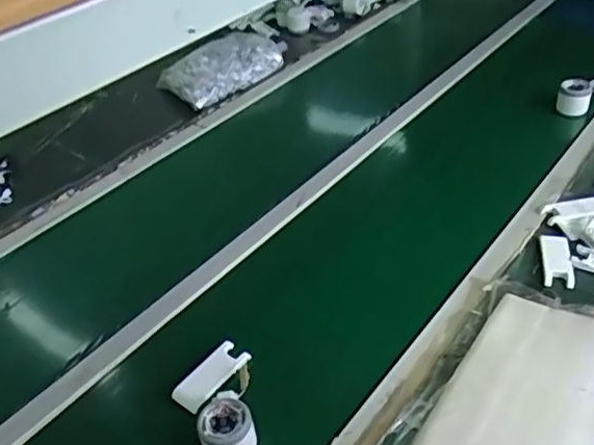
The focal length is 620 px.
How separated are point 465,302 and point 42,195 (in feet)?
2.590

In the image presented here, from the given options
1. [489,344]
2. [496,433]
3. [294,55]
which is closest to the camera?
[496,433]

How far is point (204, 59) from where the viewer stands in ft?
4.659

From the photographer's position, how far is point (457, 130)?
4.688ft

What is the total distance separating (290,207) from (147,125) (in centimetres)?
53.2

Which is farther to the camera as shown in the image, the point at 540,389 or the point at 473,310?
the point at 473,310

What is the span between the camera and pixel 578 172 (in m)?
1.079

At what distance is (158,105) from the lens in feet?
4.729

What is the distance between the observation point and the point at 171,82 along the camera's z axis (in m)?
1.415

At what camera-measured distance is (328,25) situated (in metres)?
1.652

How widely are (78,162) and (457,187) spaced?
85.3 cm

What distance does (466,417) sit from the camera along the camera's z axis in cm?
69.0

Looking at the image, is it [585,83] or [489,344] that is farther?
[585,83]

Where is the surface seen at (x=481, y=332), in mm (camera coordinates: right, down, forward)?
(233, 139, 780)

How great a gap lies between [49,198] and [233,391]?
2.044ft

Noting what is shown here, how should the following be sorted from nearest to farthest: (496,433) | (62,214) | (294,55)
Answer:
1. (496,433)
2. (62,214)
3. (294,55)

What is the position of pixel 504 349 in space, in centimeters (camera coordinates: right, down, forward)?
(25.6, 15.7, 76.0)

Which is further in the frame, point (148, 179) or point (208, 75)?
point (208, 75)

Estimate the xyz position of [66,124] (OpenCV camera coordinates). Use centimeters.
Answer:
(-49.2, -20.9, 135.5)

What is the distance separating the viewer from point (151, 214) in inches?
47.02

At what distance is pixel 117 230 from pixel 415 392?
2.246ft

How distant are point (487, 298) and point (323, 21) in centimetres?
106.3

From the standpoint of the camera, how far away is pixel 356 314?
1.134 metres
